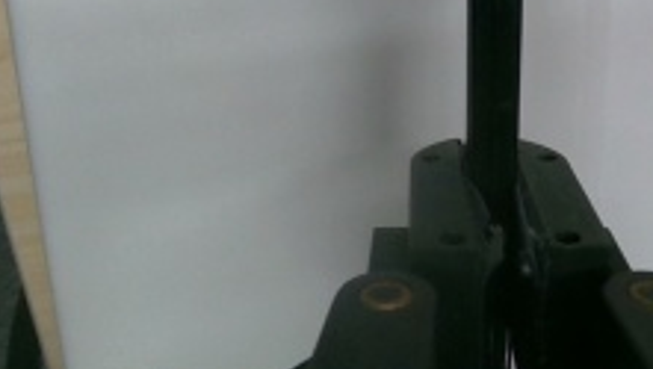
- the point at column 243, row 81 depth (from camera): 17 cm
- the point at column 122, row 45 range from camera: 16 cm
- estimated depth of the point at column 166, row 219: 18 cm
